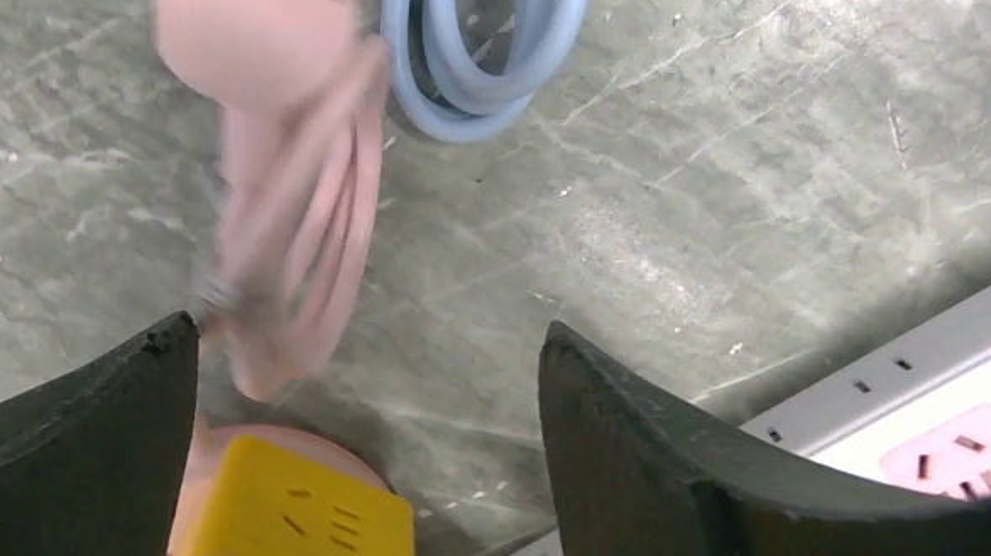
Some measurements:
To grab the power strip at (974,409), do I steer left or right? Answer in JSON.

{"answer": "right"}

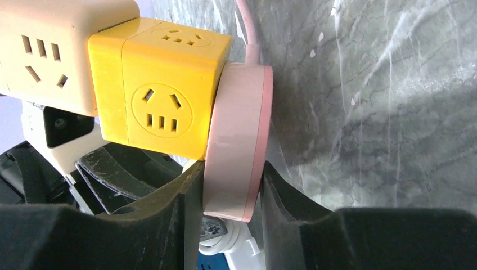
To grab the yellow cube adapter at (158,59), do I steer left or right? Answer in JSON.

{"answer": "left"}

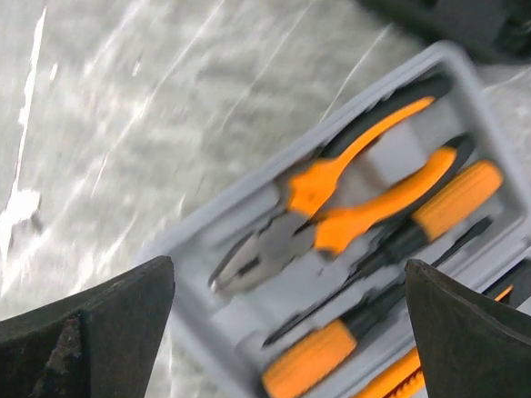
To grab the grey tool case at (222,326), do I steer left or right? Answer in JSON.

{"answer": "left"}

